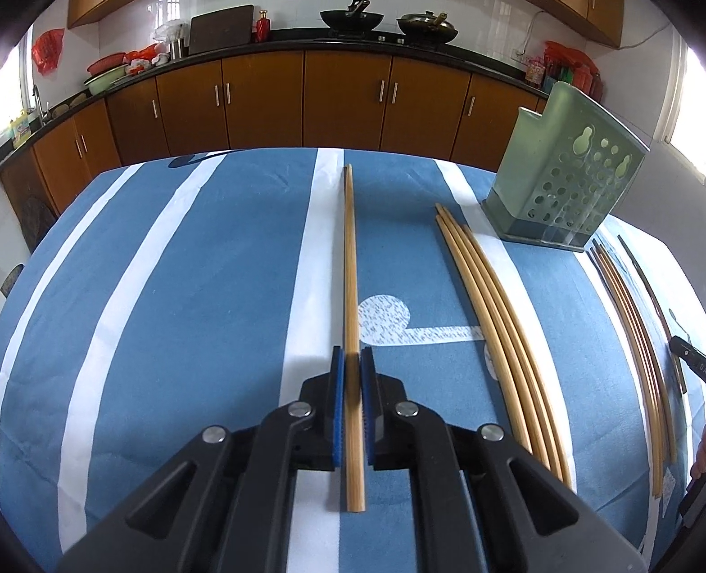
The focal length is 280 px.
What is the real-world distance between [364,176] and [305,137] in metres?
1.148

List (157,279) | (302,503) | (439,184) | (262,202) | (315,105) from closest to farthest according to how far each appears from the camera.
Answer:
(302,503) → (157,279) → (262,202) → (439,184) → (315,105)

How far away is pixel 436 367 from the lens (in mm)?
132

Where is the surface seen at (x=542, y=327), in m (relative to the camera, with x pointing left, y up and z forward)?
(-0.128, -0.027, 0.154)

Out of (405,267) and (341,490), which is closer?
(341,490)

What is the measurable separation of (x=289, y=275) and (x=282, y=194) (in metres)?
0.091

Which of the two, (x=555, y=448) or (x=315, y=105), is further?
(x=315, y=105)

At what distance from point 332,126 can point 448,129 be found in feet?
1.863

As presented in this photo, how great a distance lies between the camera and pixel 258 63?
2.822 ft

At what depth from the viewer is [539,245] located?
21.4cm

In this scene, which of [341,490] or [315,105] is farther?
[315,105]

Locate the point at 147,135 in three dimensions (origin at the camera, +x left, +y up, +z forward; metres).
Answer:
(1.105, 0.820, 1.016)

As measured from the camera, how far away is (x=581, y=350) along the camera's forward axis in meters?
0.143

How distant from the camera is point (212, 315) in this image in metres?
0.138

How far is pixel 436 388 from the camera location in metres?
0.125

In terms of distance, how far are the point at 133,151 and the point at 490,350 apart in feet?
5.954

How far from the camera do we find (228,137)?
1133 millimetres

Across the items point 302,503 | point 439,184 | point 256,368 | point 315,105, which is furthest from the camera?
point 315,105

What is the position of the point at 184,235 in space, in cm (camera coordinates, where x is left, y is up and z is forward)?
(12.5, 3.8, 17.7)

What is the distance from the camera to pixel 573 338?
150mm

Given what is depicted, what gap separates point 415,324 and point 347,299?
4.0cm

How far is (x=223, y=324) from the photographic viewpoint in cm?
13.5

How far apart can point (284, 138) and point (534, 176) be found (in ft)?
4.215
